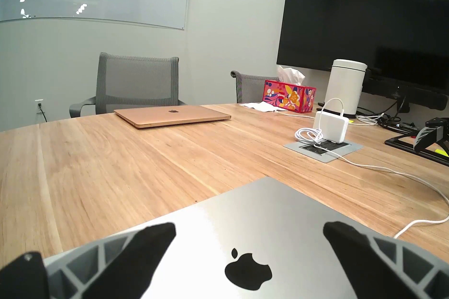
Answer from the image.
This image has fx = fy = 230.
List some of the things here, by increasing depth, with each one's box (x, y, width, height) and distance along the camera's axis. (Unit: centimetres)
- rose gold laptop: [114, 105, 117, 23], 60.3 cm
- white power adapter: [313, 111, 36, 32], 64.3 cm
- white cylindrical canister: [325, 59, 42, 57], 92.8 cm
- red tissue box: [263, 80, 53, 33], 103.0 cm
- white paper: [240, 102, 46, 10], 104.6 cm
- white paper: [277, 65, 28, 20], 107.1 cm
- gray mesh chair: [231, 71, 48, 32], 117.8 cm
- gray mesh chair: [69, 52, 110, 66], 122.4 cm

